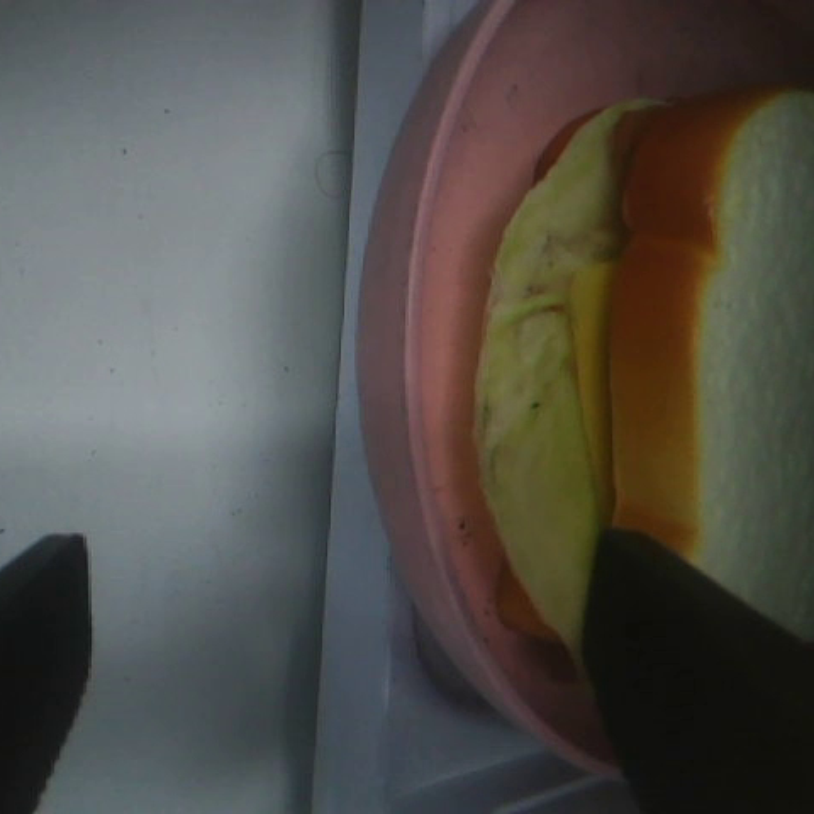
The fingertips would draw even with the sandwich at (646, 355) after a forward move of 8.5 cm.
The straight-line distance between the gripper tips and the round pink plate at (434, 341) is 9.2 cm.
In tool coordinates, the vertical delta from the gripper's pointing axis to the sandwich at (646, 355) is 0.5 cm up.
